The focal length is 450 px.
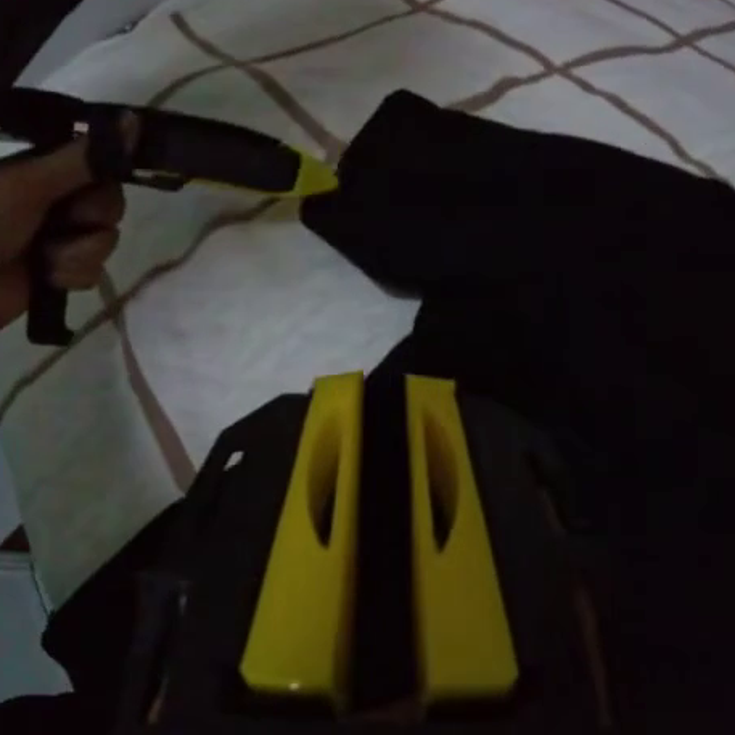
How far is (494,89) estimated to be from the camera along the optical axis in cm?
38.8

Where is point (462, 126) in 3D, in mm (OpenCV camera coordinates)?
(72, -193, 334)

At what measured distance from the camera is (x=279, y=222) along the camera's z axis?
35.0cm

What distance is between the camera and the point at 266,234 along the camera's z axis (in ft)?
1.140

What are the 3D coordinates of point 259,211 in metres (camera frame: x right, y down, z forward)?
(-0.087, -0.128, 0.359)

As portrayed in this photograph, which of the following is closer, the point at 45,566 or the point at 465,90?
the point at 45,566

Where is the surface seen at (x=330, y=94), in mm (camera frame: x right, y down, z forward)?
(-38, -272, 415)

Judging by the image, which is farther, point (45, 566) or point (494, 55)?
point (494, 55)

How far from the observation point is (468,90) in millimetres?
390

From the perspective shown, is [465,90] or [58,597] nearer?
[58,597]

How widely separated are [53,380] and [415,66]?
0.451 meters

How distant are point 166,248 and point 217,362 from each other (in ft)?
0.439

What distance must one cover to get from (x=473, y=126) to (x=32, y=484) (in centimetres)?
45.0

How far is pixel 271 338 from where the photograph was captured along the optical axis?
12.11 inches

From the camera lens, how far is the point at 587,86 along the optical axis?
1.245 feet

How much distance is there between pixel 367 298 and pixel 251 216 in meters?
0.132

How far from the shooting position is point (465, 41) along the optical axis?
1.432ft

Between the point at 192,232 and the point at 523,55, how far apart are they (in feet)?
1.243

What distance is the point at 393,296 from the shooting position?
305mm

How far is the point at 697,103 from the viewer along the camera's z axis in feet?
1.186

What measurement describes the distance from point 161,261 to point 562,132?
35.4 cm
